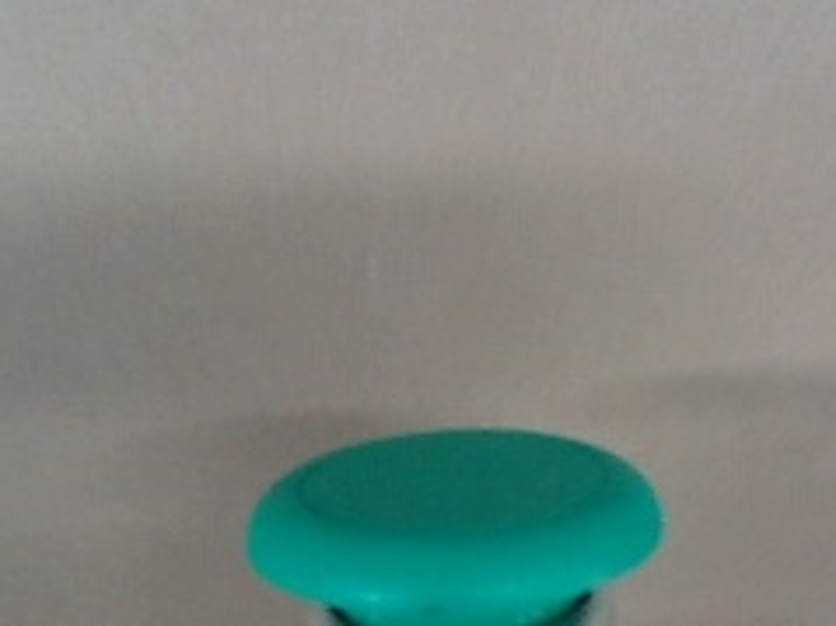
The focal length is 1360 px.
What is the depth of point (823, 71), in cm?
17.2
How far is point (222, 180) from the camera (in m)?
0.178
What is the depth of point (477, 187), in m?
0.178
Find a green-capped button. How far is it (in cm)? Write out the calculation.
Pixel: (445, 540)
Edges: (250, 542), (655, 542)
Size in pixels = 655 - 250 = 405 px
True size: about 3.8 cm
Depth = focal length * true size / size in pixels = 1360 * 3.8 / 405 = 12.8 cm
